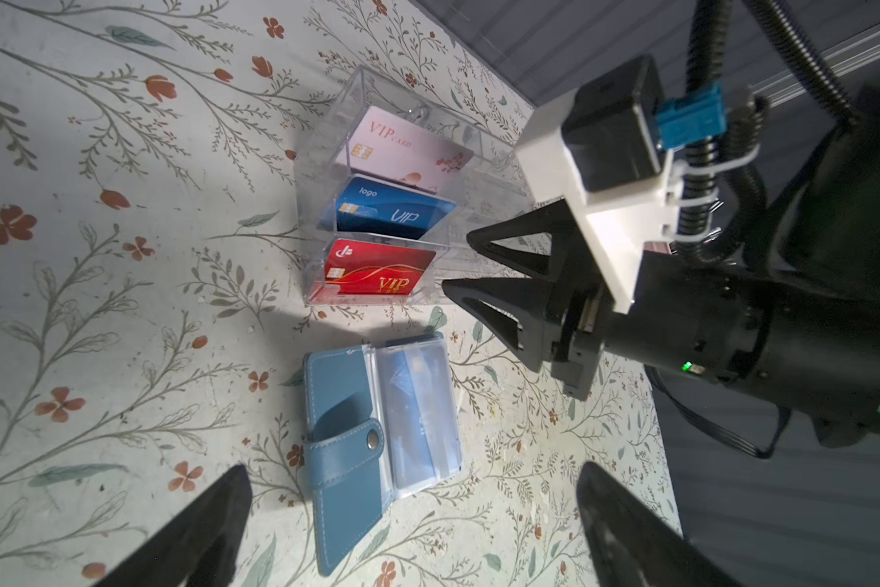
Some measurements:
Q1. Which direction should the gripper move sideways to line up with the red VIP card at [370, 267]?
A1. left

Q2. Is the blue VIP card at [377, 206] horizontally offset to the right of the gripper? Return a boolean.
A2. false

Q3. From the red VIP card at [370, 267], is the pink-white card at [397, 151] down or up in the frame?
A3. up

